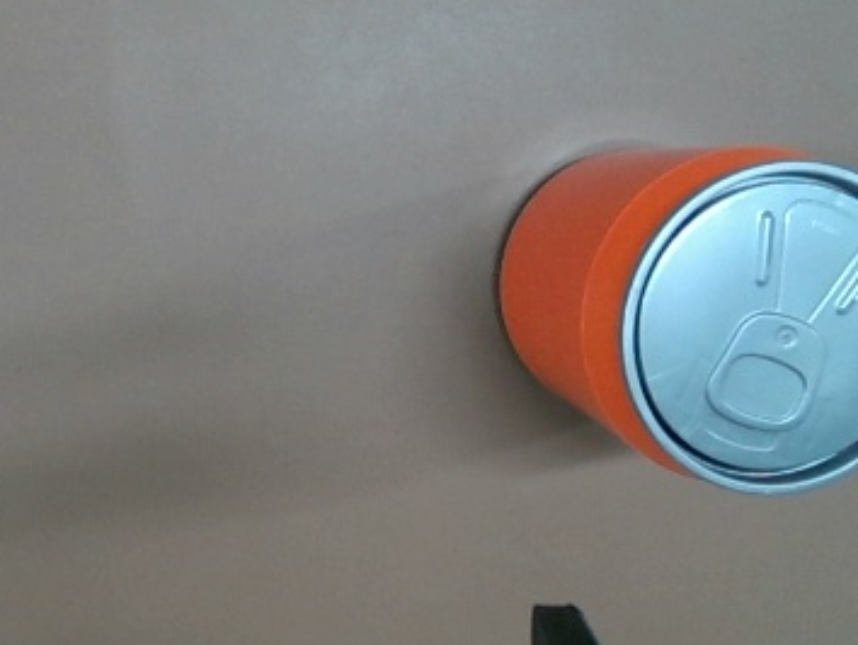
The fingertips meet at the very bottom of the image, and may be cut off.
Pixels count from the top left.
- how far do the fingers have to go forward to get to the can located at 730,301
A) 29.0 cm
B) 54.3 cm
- A
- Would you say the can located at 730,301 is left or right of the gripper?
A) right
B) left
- A
